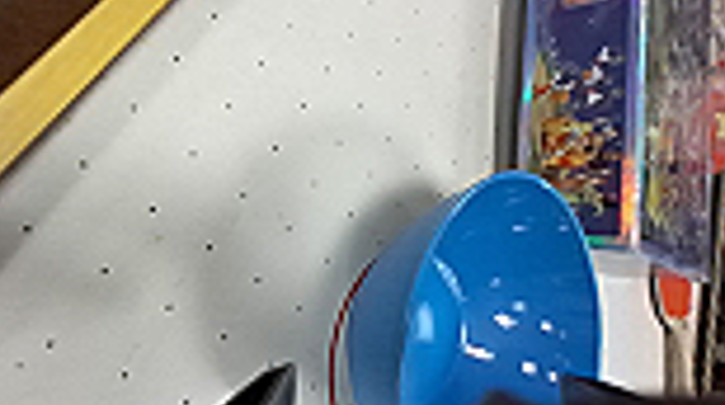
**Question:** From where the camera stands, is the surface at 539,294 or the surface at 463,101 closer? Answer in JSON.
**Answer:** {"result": "surface at 539,294"}

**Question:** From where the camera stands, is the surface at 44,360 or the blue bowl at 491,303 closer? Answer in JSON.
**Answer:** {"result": "surface at 44,360"}

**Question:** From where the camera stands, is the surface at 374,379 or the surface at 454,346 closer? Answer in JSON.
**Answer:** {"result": "surface at 374,379"}

